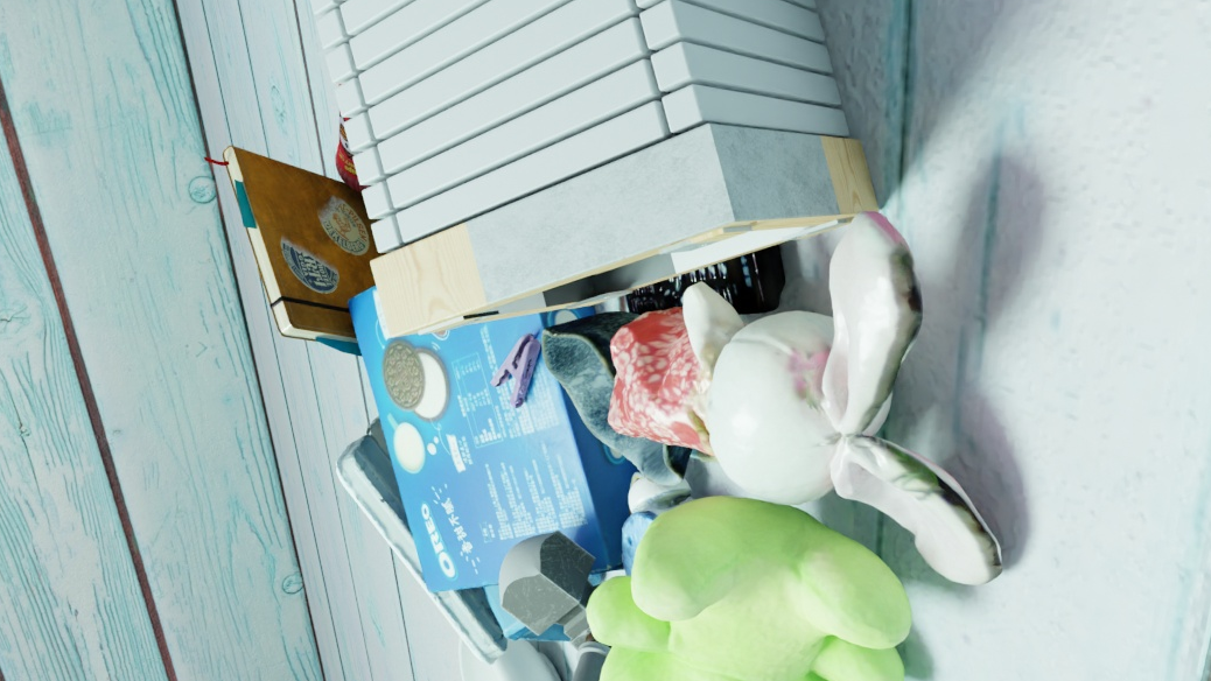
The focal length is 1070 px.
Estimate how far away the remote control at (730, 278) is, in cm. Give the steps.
Edge pixels: (626, 308), (782, 262)
True span across the view ~ 8.5 cm
Span in the image = sqrt((782 - 626)**2 + (308 - 262)**2) = 163 px
Depth = focal length * true span / span in the image = 1070 * 8.5 / 163 = 55.8 cm
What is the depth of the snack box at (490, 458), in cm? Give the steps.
Edge pixels: (490, 320), (490, 586)
True span across the view ~ 18.8 cm
Span in the image = 586 - 320 = 266 px
Depth = focal length * true span / span in the image = 1070 * 18.8 / 266 = 75.6 cm
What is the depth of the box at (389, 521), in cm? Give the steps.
Edge pixels: (353, 441), (488, 662)
True span across the view ~ 22.0 cm
Span in the image = sqrt((488 - 353)**2 + (662 - 441)**2) = 259 px
Depth = focal length * true span / span in the image = 1070 * 22.0 / 259 = 90.9 cm
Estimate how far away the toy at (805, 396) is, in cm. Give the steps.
Edge pixels: (862, 213), (976, 584)
True span across the view ~ 16.5 cm
Span in the image = sqrt((976 - 862)**2 + (584 - 213)**2) = 388 px
Depth = focal length * true span / span in the image = 1070 * 16.5 / 388 = 45.5 cm
